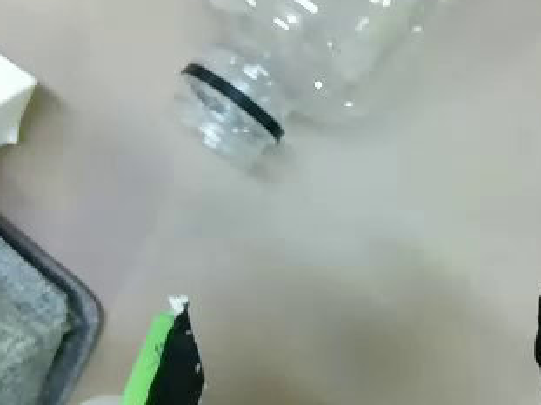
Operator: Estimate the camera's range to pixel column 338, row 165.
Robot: 25.5 cm
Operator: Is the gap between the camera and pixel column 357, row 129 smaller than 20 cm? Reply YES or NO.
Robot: NO
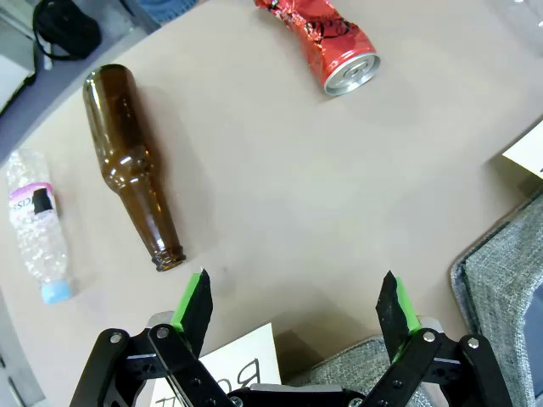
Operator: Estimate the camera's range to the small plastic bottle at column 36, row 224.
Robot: 24.3 cm
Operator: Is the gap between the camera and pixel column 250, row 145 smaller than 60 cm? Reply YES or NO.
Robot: YES
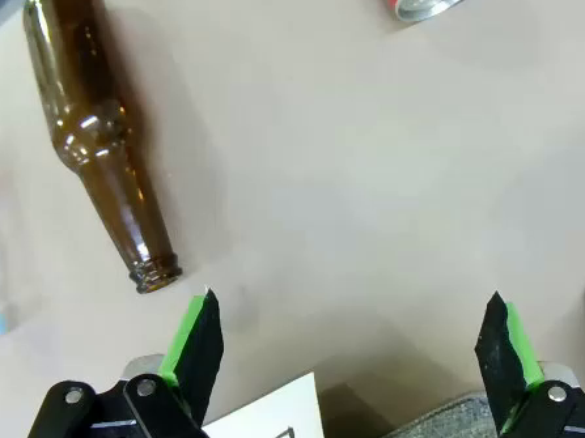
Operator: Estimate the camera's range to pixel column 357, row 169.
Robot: 24.2 cm
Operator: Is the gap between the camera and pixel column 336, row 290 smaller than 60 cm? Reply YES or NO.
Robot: YES
